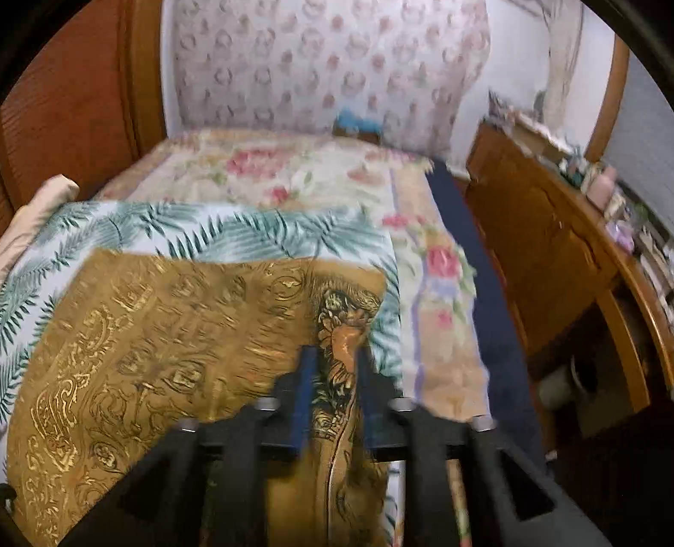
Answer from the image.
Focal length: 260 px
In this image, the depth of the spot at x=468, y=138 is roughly 1.66 meters.
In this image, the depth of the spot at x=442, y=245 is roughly 0.80 meters.
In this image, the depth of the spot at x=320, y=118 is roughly 1.70 meters.
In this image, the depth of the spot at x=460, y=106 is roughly 1.50 meters.
